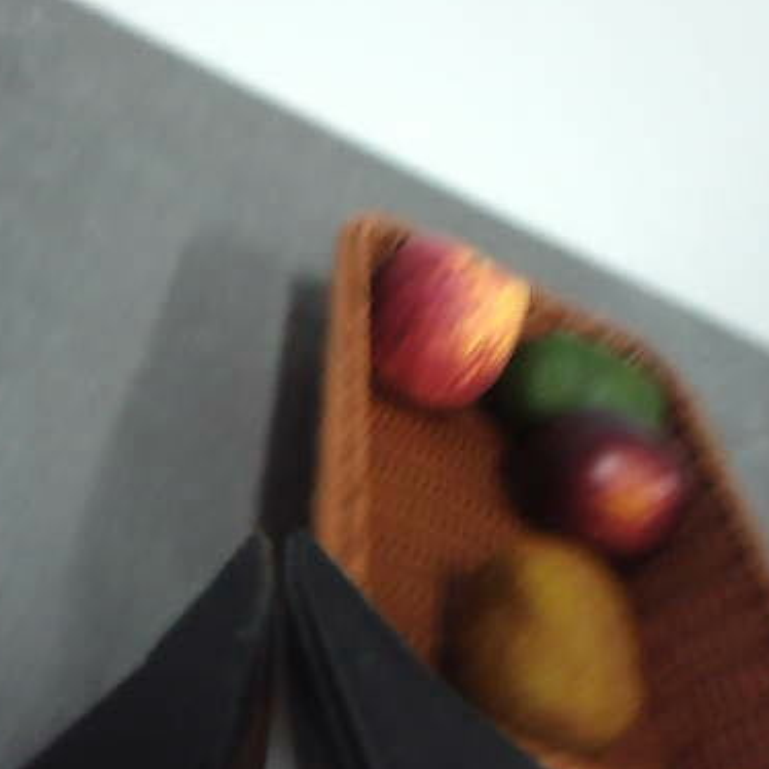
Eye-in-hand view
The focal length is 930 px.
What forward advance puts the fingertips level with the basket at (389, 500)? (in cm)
Roughly 21.9 centimetres.

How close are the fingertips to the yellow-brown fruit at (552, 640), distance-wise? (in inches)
My estimate: 7.6 inches.

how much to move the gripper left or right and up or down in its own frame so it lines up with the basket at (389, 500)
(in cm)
Move the gripper 4.2 centimetres to the right and 12.0 centimetres down.

